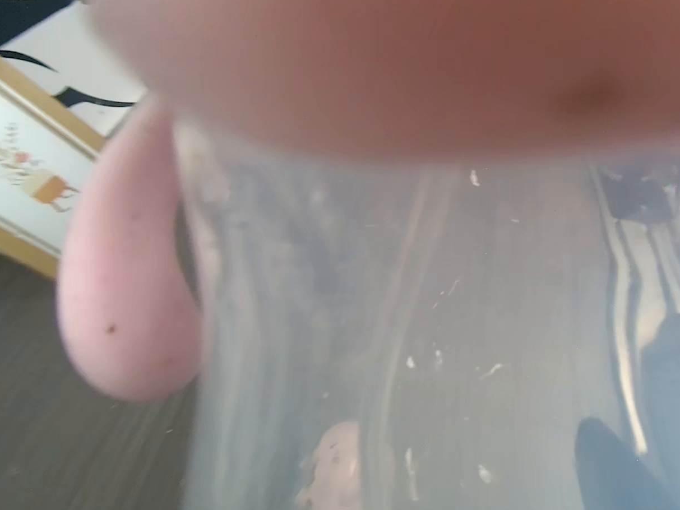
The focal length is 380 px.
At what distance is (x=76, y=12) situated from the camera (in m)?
0.66

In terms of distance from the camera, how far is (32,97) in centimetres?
47.1

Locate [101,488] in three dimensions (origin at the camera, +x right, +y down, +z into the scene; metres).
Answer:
(-0.175, 0.167, 0.350)

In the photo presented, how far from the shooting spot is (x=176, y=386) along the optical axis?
0.09 meters

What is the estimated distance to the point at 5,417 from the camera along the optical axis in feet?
1.37

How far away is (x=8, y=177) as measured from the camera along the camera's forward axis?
459 millimetres

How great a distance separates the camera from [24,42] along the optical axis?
0.61 metres

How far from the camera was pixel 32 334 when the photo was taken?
0.47 metres

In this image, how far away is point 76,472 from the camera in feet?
1.20

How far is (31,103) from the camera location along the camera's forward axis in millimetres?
470
